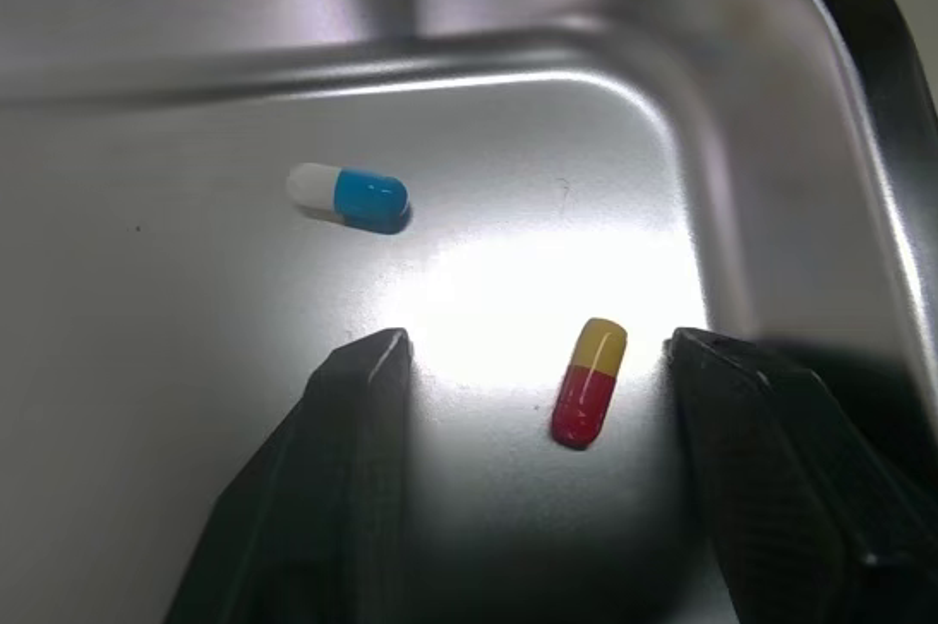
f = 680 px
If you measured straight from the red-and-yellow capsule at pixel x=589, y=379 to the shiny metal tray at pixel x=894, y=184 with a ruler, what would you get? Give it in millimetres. ~48 millimetres.
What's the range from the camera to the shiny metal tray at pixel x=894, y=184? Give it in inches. ~3.4 inches.
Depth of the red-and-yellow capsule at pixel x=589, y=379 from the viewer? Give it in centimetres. ~10.0 centimetres.
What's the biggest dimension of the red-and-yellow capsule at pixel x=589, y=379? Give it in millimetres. ~20 millimetres.
